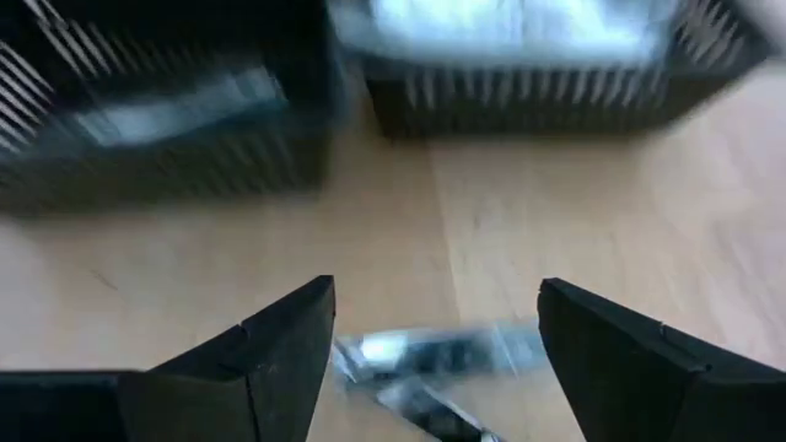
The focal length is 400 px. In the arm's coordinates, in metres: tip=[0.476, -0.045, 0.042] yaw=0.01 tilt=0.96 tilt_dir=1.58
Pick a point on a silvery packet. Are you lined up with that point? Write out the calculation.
Silvery packet: at (431, 355)
Going straight down, the gripper lands at: (425, 333)
Error right in the picture ≈ 0.002 m
Error up in the picture ≈ -0.007 m
Picture right, in the arm's axes = (cos(yaw), sin(yaw)) = (cos(0.01), sin(0.01)) = (1.000, 0.010)
Picture up, in the arm's axes = (-sin(yaw), cos(yaw)) = (-0.010, 1.000)
Move = error right × picture right + error up × picture up = 0.002 × (1.000, 0.010) + (-0.007) × (-0.010, 1.000) = (0.002, -0.007) m
New position = tip + move = (0.476, -0.045) + (0.002, -0.007) = (0.478, -0.052) m
Distance to move = √(0.002² + (-0.007)²) = 0.007 m
Lined up (within 0.02 m)? 0.007 < 0.02, so yes
